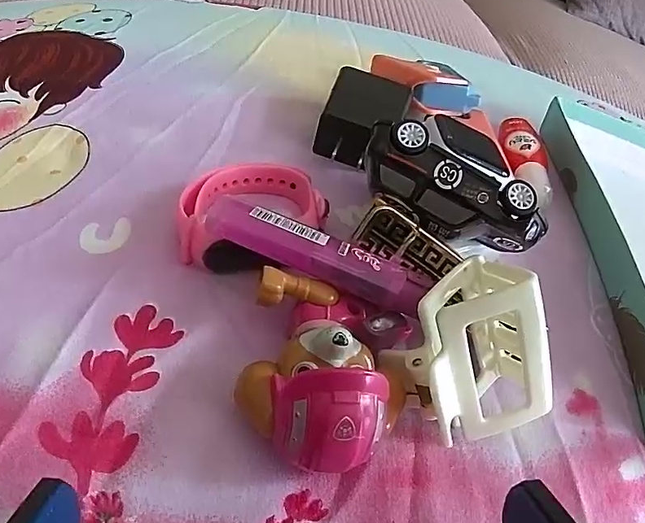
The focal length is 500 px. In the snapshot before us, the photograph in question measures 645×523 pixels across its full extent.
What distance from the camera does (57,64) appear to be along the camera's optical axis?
271 mm

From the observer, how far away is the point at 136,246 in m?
0.185

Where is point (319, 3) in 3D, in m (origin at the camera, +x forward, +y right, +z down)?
(0.456, 0.001, -0.261)

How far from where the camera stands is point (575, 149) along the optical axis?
26.0 cm

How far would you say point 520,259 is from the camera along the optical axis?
0.741ft

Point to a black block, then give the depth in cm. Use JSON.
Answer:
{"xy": [353, 111], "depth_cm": 23.8}

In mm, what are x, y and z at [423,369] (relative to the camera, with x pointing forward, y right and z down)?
(142, 30, 31)

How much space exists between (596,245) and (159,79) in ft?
0.850

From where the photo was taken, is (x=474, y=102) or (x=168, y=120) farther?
(x=474, y=102)

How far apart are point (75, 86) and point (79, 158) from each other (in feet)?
0.236

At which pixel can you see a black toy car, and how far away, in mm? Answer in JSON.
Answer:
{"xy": [454, 176], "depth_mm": 170}

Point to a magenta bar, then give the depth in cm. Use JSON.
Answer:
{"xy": [312, 246], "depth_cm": 15.8}

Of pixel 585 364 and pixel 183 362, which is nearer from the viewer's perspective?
pixel 183 362

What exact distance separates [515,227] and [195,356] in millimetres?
118

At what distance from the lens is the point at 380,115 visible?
241mm

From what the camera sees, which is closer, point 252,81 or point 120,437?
point 120,437

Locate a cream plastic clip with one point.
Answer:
(491, 351)

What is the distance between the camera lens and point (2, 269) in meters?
0.165

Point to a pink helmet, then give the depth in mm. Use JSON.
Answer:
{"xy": [320, 388], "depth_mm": 122}

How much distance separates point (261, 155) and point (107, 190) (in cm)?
7.4

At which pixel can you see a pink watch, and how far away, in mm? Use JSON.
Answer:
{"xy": [193, 222], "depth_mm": 177}

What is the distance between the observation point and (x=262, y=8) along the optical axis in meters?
0.393

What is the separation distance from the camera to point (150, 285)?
0.173 metres
